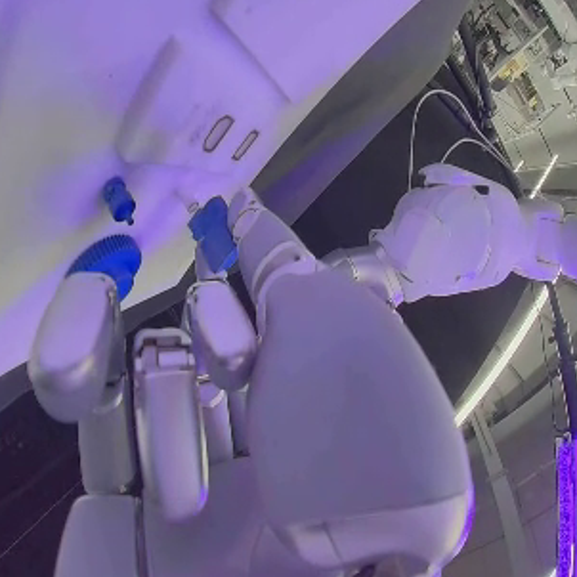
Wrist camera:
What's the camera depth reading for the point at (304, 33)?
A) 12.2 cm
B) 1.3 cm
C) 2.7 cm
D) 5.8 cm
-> A) 12.2 cm
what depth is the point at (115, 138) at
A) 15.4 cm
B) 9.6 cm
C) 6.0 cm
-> B) 9.6 cm
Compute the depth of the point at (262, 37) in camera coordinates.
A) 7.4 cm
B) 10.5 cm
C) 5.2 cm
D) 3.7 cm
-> B) 10.5 cm
